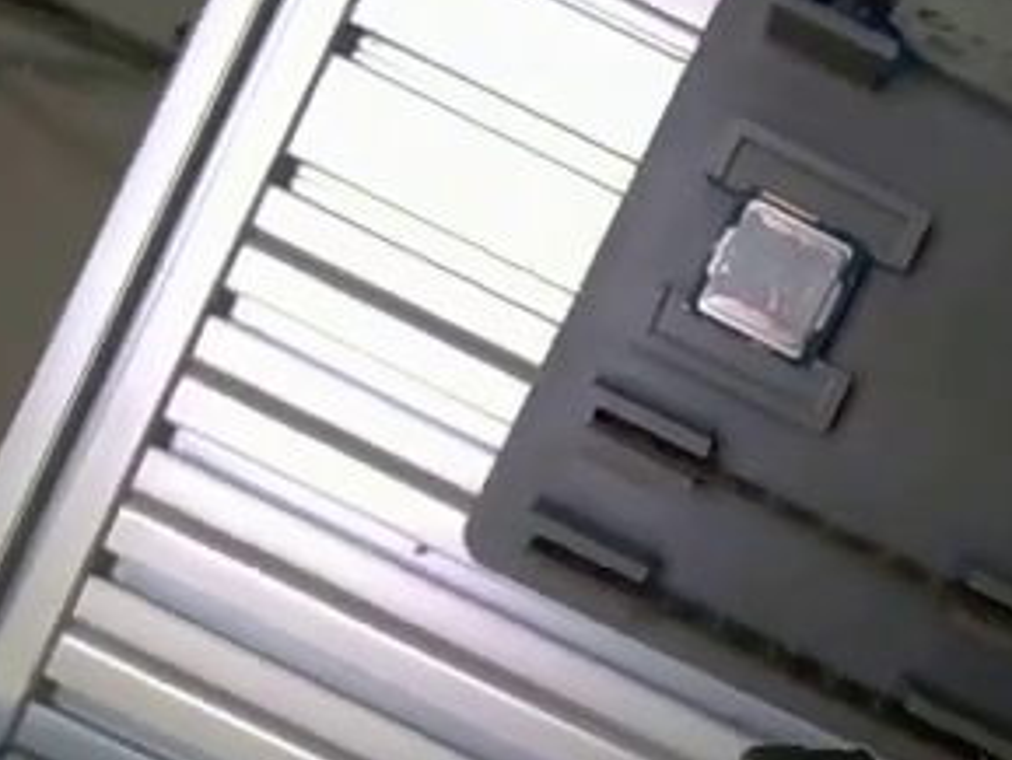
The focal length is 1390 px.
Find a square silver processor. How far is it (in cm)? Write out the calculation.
Pixel: (772, 285)
Endpoints: (714, 245), (835, 310)
Size in the image = sqrt((835 - 714)**2 + (310 - 245)**2) = 137 px
Physical size ~ 3.5 cm
Distance from the camera = focal length * physical size / size in the image = 1390 * 3.5 / 137 = 35.5 cm
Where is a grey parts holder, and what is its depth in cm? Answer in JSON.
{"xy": [835, 453], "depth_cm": 37.0}
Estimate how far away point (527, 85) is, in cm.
37.3
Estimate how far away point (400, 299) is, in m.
0.379
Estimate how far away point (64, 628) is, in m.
0.384
